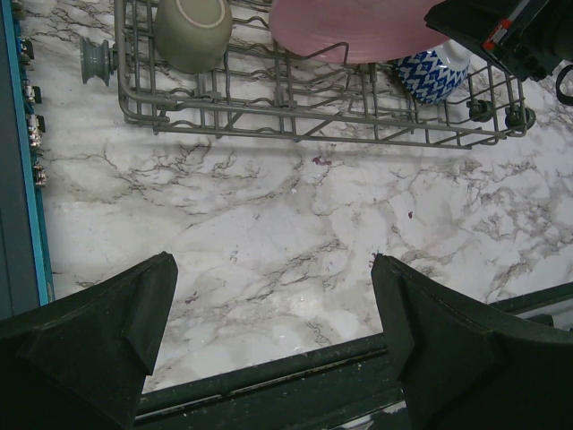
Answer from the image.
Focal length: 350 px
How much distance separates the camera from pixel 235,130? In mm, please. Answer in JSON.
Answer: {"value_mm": 356}
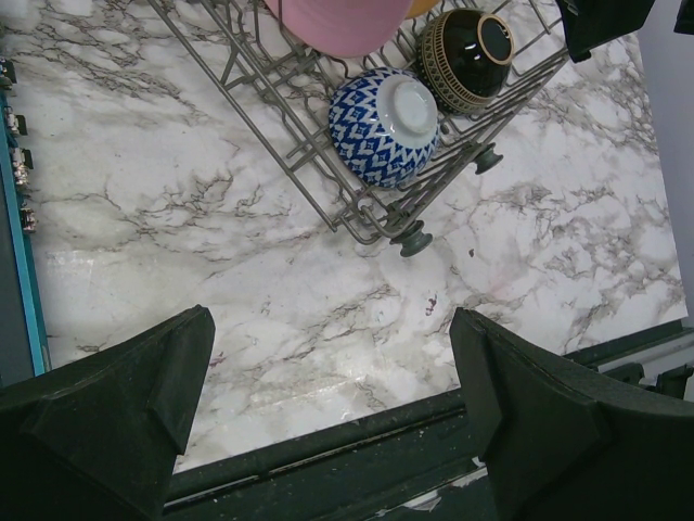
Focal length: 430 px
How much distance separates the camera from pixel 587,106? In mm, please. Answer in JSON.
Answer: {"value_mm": 616}
